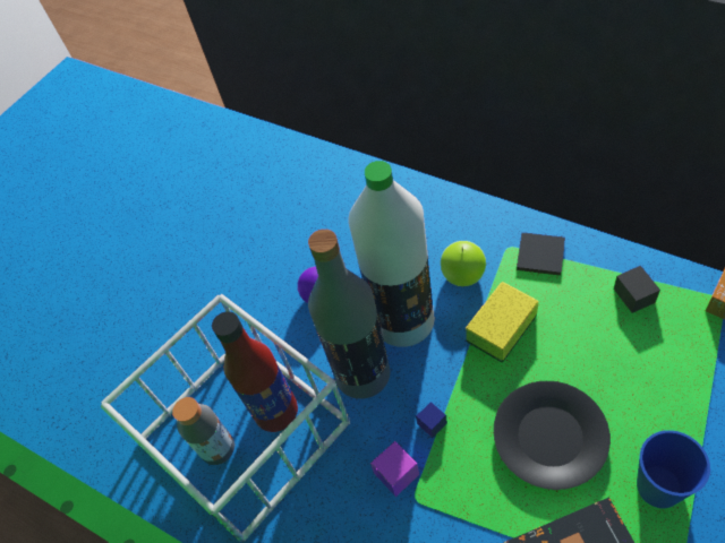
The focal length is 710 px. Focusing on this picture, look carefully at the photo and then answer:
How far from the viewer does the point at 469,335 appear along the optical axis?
949mm

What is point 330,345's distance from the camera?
33.02 inches

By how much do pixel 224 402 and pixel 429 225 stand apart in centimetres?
40.5

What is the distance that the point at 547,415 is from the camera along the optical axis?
89.2cm

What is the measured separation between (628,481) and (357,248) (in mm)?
427

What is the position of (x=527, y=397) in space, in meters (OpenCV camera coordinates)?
(0.212, 0.162, 0.902)

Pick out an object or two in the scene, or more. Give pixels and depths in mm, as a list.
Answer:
- bottle (347,321): 793 mm
- cup (671,468): 827 mm
- block (636,289): 946 mm

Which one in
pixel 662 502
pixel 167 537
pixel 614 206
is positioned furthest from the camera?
pixel 614 206

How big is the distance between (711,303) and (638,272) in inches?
4.03

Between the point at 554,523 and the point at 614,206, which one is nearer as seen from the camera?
the point at 554,523

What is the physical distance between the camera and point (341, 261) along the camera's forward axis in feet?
2.459

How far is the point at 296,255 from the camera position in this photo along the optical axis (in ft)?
3.618

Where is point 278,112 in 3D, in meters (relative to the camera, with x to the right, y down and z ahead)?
(-0.222, -0.419, 1.877)

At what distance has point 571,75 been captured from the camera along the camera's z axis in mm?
1293

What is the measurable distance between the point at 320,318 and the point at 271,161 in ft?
1.654

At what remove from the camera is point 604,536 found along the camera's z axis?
2.542ft

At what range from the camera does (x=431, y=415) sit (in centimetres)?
88.9

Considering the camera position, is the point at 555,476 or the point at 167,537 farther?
the point at 555,476
